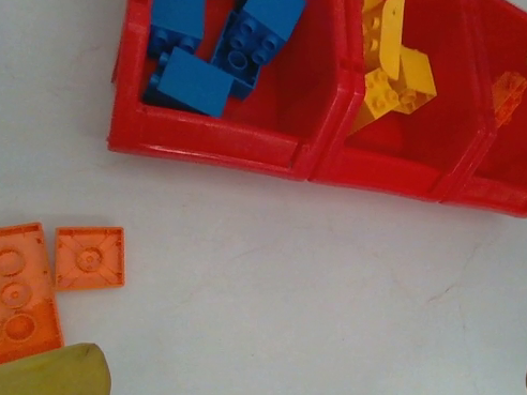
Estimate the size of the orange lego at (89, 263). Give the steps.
Actual size: about 3.1 cm
Edge pixels: (89, 227), (89, 288)
Size in the image = 288 - 227 = 61 px
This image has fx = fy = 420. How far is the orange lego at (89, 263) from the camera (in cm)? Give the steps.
Distance from the camera = focal length * actual size / size in the image = 420 * 3.1 / 61 = 21.3 cm
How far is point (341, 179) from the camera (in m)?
0.281
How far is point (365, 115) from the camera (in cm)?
30.5
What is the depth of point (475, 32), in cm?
32.5
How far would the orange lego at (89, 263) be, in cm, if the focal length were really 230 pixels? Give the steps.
Distance from the camera = focal length * actual size / size in the image = 230 * 3.1 / 61 = 11.7 cm
